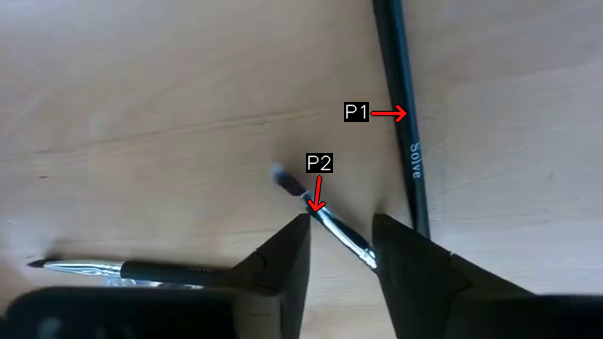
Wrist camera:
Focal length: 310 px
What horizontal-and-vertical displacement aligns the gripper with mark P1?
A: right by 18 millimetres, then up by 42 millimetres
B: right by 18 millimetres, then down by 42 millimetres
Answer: A
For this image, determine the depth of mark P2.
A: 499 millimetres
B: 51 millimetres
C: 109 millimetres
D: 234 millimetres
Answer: C
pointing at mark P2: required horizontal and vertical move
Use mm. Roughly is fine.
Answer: left by 6 millimetres, then up by 6 millimetres
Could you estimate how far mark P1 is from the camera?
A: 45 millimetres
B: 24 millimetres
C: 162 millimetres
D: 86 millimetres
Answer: D
